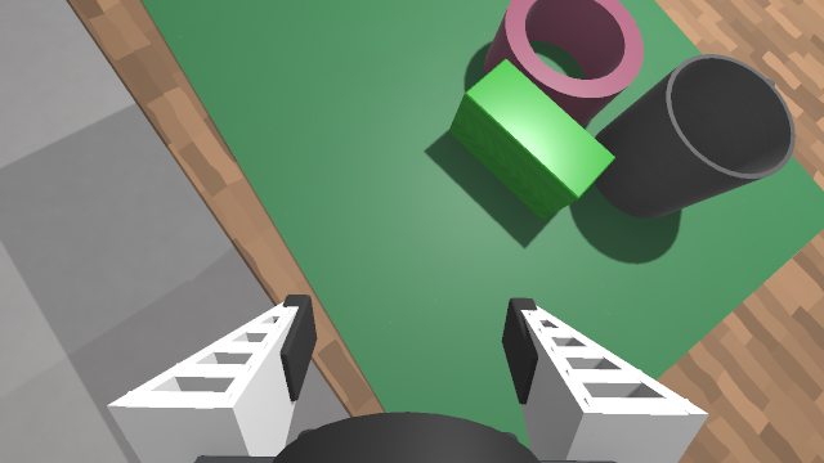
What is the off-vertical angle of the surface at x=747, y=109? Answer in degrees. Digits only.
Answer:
0
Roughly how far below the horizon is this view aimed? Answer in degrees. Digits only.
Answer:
73
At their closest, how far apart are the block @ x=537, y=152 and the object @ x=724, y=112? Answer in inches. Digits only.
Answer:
0.7
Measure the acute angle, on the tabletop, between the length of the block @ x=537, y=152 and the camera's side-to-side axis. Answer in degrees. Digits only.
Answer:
45
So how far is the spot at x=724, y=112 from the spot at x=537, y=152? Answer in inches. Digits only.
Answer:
5.9
